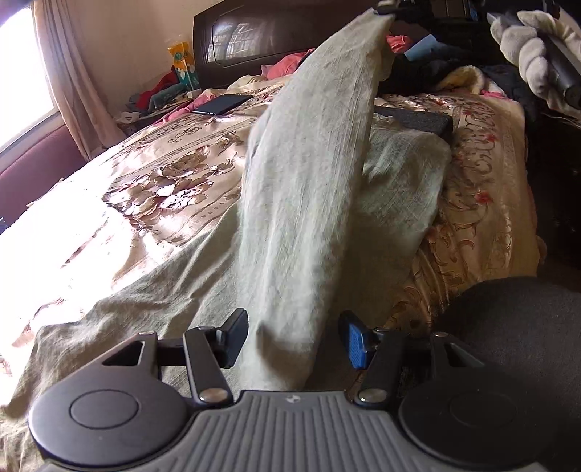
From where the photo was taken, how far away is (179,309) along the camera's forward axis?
0.645 ft

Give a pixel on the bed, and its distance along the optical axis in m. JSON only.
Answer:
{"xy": [163, 174], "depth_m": 0.425}

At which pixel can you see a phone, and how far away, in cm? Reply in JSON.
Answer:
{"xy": [221, 105], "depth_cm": 83.5}

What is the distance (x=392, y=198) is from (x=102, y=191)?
1.833 ft

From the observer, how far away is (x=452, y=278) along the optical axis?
0.708 feet

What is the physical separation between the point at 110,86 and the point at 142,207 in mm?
1973

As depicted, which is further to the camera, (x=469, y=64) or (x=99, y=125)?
(x=99, y=125)

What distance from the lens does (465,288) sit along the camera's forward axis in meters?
0.21

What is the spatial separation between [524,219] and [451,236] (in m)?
0.12

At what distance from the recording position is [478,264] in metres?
0.21

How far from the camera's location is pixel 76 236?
0.35m

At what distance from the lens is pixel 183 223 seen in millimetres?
292

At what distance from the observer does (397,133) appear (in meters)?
0.29

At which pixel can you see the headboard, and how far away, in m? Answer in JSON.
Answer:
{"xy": [254, 32], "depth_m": 0.963}

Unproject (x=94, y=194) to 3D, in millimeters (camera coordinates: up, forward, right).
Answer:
(129, 480, -444)

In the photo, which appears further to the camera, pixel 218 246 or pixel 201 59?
pixel 201 59

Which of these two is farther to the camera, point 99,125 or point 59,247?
point 99,125

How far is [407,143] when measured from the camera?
27.8 centimetres

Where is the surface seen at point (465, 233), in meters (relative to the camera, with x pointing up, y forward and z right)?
(0.019, 0.232, 0.173)

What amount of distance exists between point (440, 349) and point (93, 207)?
0.55m
